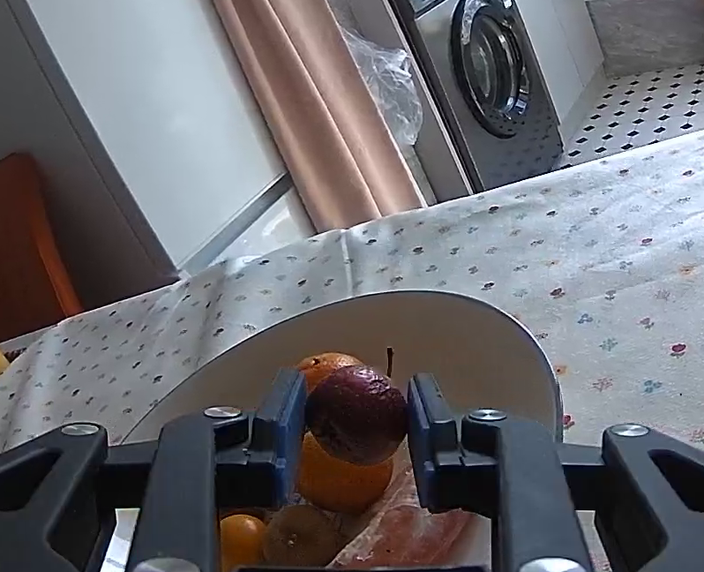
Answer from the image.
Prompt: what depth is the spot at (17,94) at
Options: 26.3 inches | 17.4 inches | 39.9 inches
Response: 39.9 inches

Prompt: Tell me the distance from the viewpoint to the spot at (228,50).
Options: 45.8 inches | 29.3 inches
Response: 45.8 inches

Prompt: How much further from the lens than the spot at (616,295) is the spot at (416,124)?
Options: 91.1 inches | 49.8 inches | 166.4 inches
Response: 49.8 inches

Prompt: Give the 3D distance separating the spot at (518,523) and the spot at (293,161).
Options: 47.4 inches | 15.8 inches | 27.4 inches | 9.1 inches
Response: 47.4 inches

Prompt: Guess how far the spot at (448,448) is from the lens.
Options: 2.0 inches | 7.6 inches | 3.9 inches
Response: 3.9 inches

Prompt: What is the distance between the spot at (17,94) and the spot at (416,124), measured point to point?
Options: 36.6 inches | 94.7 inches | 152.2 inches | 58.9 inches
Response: 36.6 inches

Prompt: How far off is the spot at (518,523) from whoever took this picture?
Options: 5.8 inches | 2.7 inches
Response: 2.7 inches

